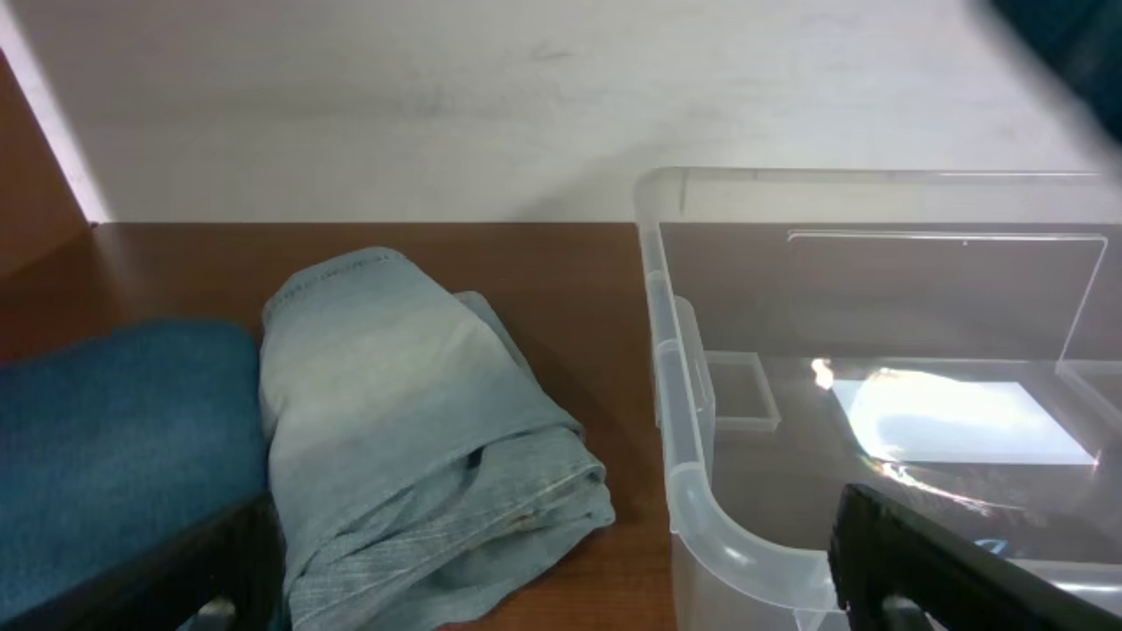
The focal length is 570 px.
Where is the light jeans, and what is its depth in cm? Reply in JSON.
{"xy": [439, 474], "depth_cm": 26.0}
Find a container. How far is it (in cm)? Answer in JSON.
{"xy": [886, 305], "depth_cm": 37.8}
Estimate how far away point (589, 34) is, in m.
0.527
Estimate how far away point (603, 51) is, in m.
0.534
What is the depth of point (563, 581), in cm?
26.7
